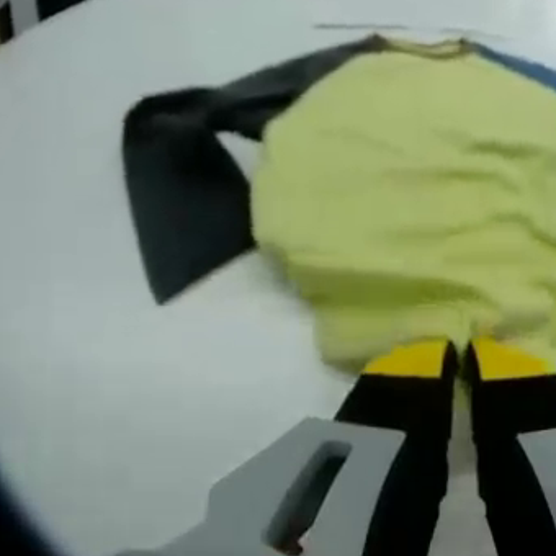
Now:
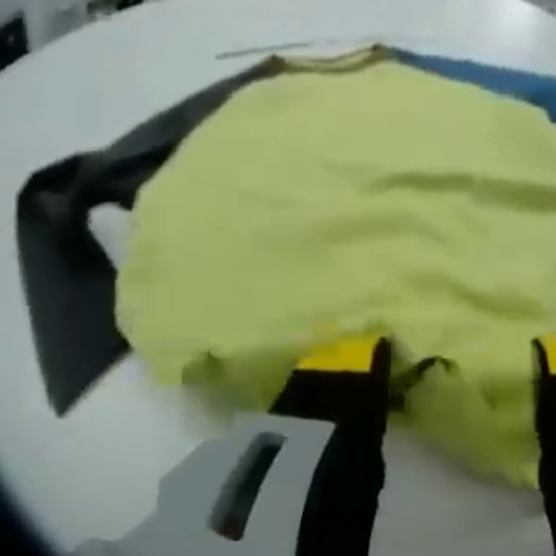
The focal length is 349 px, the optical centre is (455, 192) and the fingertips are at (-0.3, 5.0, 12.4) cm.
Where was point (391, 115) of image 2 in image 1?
[482, 100]
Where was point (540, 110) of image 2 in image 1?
out of view
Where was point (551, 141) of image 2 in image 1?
out of view
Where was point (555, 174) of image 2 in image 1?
out of view
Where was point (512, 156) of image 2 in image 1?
out of view
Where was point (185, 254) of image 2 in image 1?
[318, 180]
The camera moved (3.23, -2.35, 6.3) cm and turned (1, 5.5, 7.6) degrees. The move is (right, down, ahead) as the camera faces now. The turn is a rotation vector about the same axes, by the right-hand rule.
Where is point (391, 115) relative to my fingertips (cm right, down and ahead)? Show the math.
Same point in image 1: (482, 100)
Lens distortion: small
Without the rotation = (482, 100) rotated by (-1, -5.5, -7.6) degrees = (437, 106)
Disparity in x = 437 - 391 = 46 px
Pixels from centre = 437 - 455 = -18 px
Depth = (focal length * move right - pixels from centre * move ahead) / disparity = (349 * 3.23 - (-18) * 6.3) / 46 = (1127.27 - (-113.4)) / 46 = 1240.67 / 46 = 27.0 cm
Right of the camera ≈ -5.1 cm
Down from the camera ≈ -6.2 cm
Offset = (right, down, depth) - fingertips = (-5.1, -6.2, 27.0) - (-0.3, 5.0, 12.4) = (-4.8, -11.2, 14.6) cm
Would closing now pinch that exact spot? no
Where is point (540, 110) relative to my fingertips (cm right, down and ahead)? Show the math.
Same point in image 1: out of view, so can't triangulate
Depth ≈ 30.3 cm
Right of the camera ≈ 7.7 cm
Down from the camera ≈ -7.5 cm
Offset = (right, down, depth) - fingertips = (7.7, -7.5, 30.3) - (-0.3, 5.0, 12.4) = (8.0, -12.5, 17.9) cm
Would closing now pinch that exact spot? no
